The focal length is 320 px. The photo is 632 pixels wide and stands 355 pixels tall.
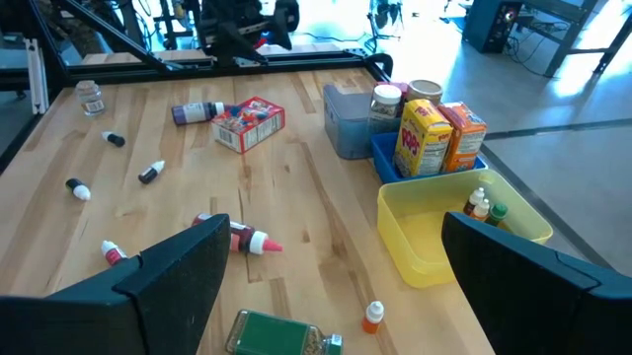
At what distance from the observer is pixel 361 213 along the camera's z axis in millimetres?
471

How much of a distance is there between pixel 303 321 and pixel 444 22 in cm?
410.5

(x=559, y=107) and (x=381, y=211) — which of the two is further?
(x=559, y=107)

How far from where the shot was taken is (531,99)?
257.9 cm

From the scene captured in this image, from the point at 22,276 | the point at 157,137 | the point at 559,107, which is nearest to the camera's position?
the point at 22,276

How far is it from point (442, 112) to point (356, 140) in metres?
0.139

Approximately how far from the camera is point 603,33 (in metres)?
3.149

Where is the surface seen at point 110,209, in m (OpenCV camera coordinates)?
(-0.290, 0.049, 0.455)

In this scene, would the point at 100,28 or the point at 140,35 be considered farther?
the point at 140,35

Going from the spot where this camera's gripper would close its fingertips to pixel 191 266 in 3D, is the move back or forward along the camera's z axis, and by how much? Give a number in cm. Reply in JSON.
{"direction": "back", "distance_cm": 3.1}

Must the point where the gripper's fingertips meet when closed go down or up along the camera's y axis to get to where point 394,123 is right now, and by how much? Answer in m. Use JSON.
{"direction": "up", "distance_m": 0.103}

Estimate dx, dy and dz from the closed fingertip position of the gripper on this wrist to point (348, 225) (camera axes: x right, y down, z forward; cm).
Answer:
(3.9, 5.2, 34.5)

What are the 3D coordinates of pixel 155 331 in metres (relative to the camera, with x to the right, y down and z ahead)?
(-0.032, 0.032, 0.065)

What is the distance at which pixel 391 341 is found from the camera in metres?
0.337

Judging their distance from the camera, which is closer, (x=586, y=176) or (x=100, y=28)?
(x=100, y=28)

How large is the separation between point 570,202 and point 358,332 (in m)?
1.890

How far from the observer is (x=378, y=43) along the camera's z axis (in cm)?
334.3

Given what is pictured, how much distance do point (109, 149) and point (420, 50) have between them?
3.320 metres

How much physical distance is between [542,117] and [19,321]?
294.4cm

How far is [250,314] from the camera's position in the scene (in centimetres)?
31.1

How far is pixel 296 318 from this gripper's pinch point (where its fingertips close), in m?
0.281

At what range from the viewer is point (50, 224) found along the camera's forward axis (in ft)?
1.413

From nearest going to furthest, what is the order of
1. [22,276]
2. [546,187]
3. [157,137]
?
[22,276] < [157,137] < [546,187]

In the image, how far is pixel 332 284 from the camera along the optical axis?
0.384m

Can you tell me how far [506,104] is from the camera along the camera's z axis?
2510mm

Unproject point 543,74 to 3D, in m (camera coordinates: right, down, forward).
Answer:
(2.145, -0.941, 2.954)

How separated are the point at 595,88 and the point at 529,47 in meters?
0.780
